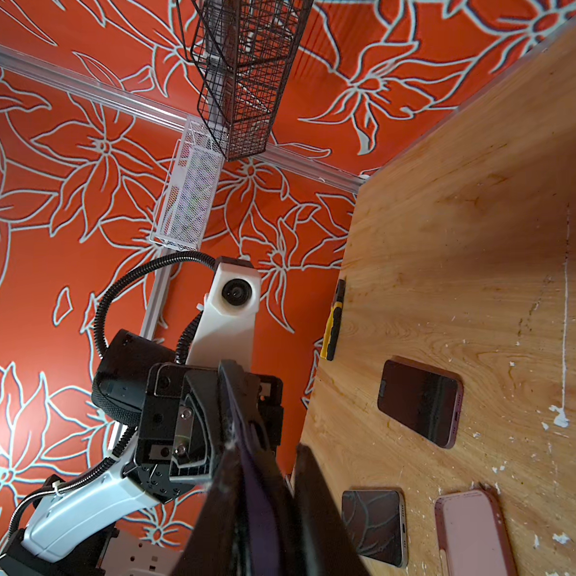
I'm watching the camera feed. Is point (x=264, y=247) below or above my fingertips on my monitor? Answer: Above
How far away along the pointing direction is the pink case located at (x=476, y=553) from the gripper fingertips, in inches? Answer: 3.5
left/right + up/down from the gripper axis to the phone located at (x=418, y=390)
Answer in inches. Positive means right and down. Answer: [7.5, 8.3]
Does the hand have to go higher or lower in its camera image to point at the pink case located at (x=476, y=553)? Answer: down
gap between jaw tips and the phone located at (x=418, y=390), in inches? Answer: 14.6
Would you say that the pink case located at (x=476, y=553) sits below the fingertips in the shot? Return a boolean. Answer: True
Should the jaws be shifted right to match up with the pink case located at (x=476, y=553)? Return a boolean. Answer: True
